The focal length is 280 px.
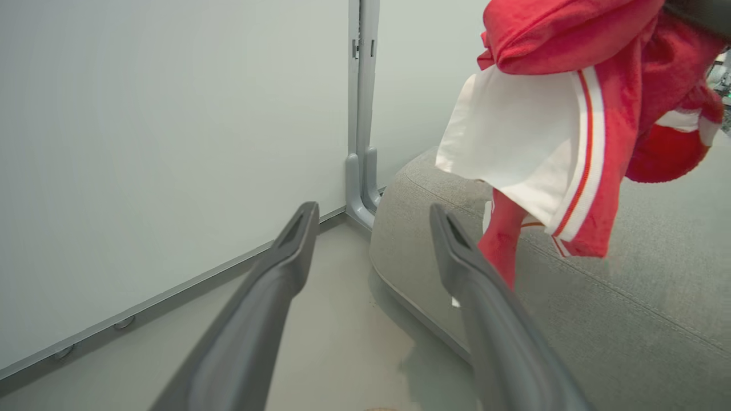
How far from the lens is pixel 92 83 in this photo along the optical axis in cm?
36.7

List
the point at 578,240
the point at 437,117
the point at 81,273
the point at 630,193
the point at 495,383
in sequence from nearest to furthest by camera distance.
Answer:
the point at 495,383, the point at 578,240, the point at 630,193, the point at 81,273, the point at 437,117

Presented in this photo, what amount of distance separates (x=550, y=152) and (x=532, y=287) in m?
0.217

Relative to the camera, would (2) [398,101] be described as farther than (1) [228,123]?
Yes

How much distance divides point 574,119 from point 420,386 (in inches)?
21.12

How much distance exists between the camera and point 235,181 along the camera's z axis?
594mm

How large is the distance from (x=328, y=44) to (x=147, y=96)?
355 mm

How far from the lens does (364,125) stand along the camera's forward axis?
0.760m

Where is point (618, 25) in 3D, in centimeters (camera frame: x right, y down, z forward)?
(14.7, -11.3, 15.1)

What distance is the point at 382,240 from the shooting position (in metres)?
0.538

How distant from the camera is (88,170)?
0.413 meters

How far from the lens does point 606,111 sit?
6.86 inches

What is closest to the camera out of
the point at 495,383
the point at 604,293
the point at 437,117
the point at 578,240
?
the point at 495,383

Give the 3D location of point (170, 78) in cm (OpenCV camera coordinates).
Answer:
(-31.2, -22.2, 42.8)

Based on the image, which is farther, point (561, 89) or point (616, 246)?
point (616, 246)

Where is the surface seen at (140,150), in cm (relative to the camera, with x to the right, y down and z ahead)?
(-37.6, -11.1, 44.8)

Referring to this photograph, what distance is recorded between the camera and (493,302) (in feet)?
0.260

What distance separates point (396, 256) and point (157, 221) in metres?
0.461

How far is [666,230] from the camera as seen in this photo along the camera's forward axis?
1.124 feet

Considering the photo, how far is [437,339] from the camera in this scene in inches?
24.43

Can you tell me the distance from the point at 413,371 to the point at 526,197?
486 mm

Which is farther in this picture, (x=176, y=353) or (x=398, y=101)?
(x=398, y=101)

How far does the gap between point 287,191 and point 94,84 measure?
1.311ft
